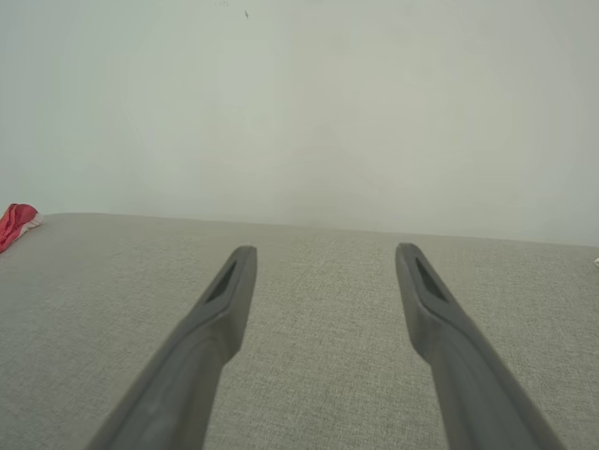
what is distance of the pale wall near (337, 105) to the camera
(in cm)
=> 49.4 centimeters
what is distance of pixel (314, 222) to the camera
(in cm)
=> 58.1 centimeters
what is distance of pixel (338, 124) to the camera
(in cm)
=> 50.4 centimeters
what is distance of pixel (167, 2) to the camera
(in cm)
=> 54.0 centimeters
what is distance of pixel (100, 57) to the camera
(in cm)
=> 62.5 centimeters
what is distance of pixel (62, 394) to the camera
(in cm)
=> 21.5 centimeters
